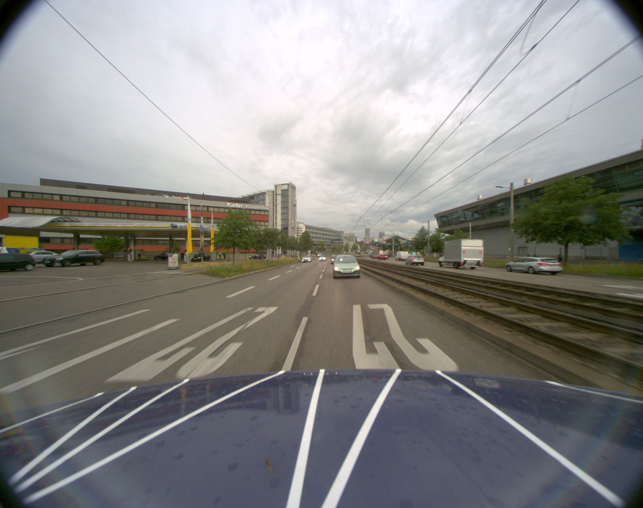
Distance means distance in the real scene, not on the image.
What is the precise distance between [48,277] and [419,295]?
74.2 feet

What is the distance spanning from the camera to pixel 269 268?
27.2 m

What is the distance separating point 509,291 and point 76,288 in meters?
20.0

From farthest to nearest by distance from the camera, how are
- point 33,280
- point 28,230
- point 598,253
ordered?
point 598,253
point 28,230
point 33,280

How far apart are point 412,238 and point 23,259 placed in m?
76.0

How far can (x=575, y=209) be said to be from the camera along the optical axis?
73.1ft

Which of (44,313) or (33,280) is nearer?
(44,313)

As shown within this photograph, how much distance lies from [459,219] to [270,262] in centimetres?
6342

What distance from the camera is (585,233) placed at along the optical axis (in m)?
21.7

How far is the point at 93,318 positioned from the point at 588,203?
36.0m

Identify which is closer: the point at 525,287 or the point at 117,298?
the point at 117,298

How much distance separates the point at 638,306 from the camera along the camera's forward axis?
660 cm

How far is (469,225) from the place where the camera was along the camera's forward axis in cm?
6611

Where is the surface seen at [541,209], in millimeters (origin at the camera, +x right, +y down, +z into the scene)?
(24481, -5211, 25290)

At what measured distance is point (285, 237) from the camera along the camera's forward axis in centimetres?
3860

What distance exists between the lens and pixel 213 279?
51.7 ft

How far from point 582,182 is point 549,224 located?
5559mm

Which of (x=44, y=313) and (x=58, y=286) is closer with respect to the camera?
(x=44, y=313)

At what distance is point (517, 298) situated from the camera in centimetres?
803

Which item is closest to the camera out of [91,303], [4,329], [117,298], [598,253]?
[4,329]

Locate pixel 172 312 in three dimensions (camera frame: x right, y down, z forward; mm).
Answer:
(-4742, 1765, 7101)

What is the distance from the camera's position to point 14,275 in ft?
50.2

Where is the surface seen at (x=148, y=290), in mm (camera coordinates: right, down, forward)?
(-8444, 1655, 10957)
